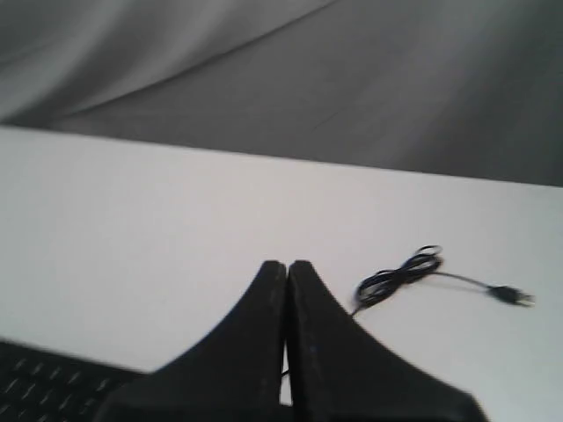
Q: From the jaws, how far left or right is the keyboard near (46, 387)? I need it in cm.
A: 19.7 centimeters left
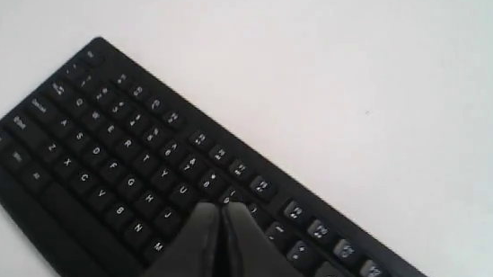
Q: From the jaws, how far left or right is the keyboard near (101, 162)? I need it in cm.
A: 8.0 centimeters left
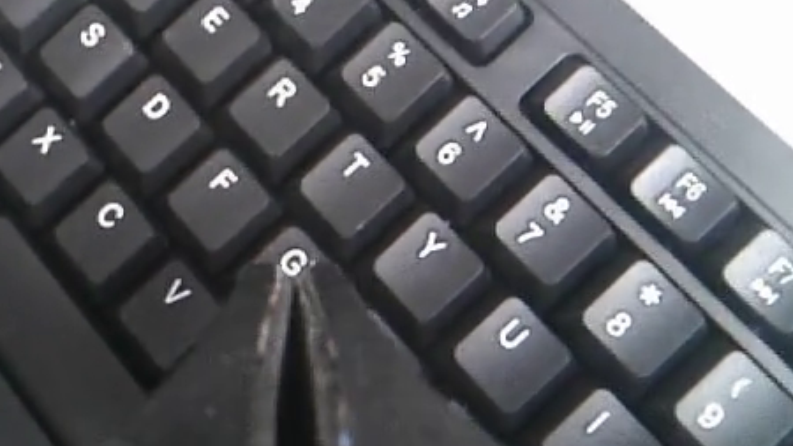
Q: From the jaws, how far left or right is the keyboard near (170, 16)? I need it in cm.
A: 2.2 centimeters left
